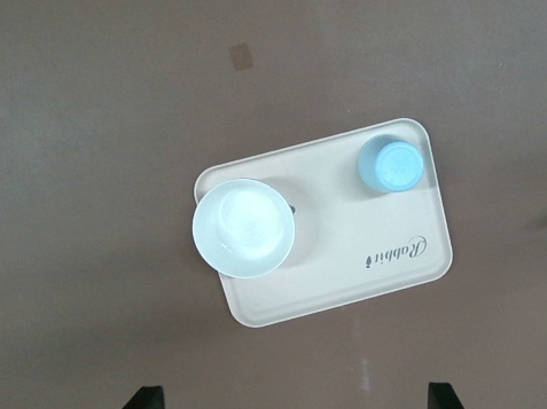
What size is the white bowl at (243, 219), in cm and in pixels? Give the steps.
Real size ≈ 11.9 cm
Edges: (193, 228), (294, 228)
Size in pixels = 294 - 193 = 101 px
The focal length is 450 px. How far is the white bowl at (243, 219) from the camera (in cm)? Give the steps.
Distance from the camera = focal length · real size / size in pixels = 450 · 11.9 / 101 = 53.0 cm
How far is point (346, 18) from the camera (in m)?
0.544
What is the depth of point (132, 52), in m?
0.534
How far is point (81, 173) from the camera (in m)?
0.554
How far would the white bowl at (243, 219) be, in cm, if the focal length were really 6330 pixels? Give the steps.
Distance from the camera = focal length · real size / size in pixels = 6330 · 11.9 / 101 = 745.8 cm
